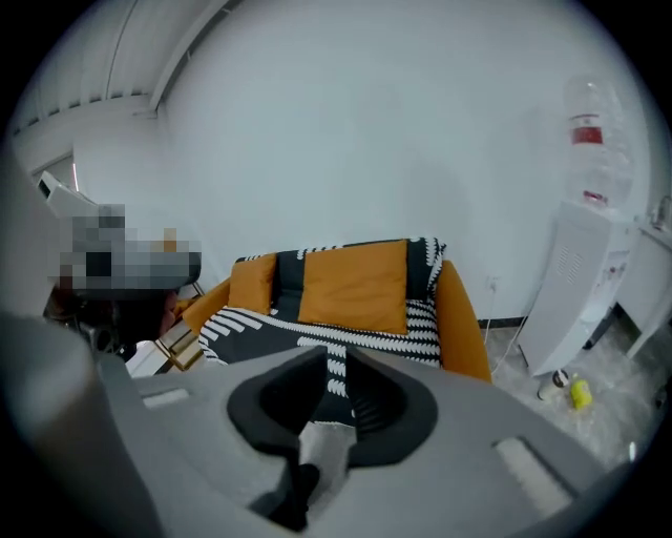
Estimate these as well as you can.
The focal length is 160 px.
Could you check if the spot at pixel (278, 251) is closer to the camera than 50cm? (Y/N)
N
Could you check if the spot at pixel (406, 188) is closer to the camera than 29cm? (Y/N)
N
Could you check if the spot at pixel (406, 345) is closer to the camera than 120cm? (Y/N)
Y
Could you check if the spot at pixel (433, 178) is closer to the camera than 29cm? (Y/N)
N
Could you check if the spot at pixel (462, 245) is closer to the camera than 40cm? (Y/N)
N
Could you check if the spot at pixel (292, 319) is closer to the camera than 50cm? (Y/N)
N
